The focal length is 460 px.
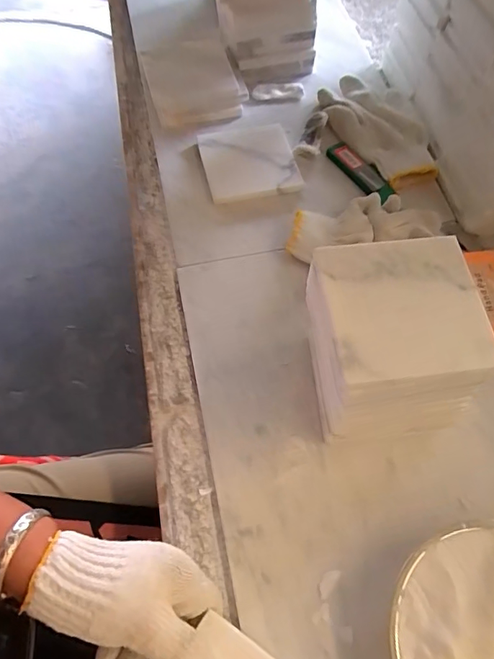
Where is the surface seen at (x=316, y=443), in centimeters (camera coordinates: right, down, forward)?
(5.9, 9.7, 37.5)

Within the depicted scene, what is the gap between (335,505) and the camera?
1.146ft

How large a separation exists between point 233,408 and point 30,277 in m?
1.329

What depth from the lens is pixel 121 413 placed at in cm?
126.5

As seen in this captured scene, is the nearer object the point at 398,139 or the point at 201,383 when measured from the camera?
the point at 201,383

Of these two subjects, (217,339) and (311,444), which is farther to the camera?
(217,339)

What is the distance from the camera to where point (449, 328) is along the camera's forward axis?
0.281m

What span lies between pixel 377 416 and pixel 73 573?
0.741ft

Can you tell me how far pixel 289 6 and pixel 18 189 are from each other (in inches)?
56.43

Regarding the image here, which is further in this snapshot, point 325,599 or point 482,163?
point 482,163

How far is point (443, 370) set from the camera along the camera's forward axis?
26.5cm

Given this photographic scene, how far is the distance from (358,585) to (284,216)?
357 millimetres

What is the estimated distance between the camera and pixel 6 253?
1580 mm

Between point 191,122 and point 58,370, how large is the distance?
0.961 meters

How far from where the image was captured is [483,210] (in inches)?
18.12

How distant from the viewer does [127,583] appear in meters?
0.278

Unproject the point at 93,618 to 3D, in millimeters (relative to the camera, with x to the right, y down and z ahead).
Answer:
(-91, 174, 267)

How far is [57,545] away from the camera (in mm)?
287

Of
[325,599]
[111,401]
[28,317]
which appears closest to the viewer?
[325,599]

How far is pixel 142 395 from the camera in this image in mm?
1270

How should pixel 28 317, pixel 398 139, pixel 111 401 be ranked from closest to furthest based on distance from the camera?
pixel 398 139 < pixel 111 401 < pixel 28 317

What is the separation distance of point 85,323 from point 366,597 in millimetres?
1240

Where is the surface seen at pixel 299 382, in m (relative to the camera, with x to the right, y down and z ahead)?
(0.048, 0.050, 0.406)
